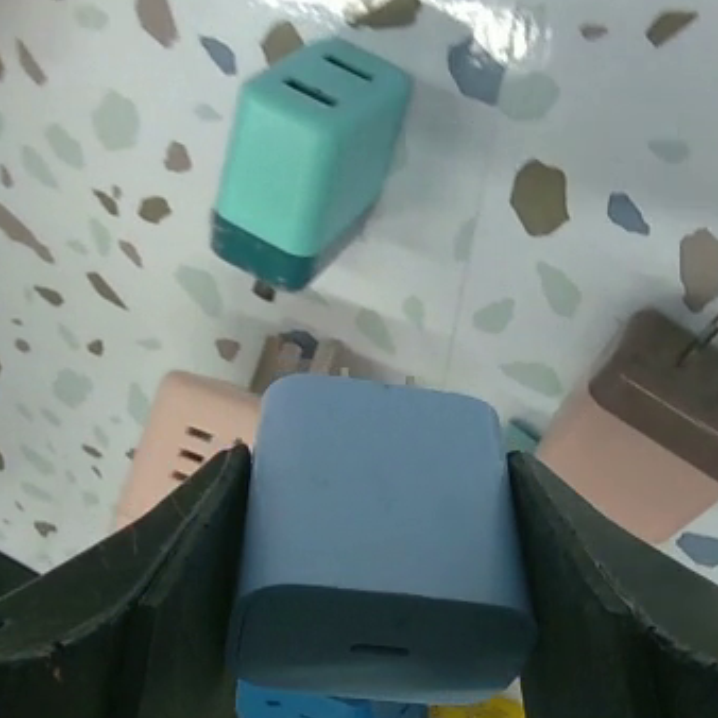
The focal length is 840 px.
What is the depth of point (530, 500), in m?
0.121
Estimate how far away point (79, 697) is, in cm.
6.2
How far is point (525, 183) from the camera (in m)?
0.198
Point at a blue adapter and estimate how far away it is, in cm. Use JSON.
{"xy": [377, 561], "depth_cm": 11.3}
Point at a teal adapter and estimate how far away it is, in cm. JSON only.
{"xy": [311, 158], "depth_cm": 17.2}
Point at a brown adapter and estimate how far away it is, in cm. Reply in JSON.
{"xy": [680, 411], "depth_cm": 18.4}
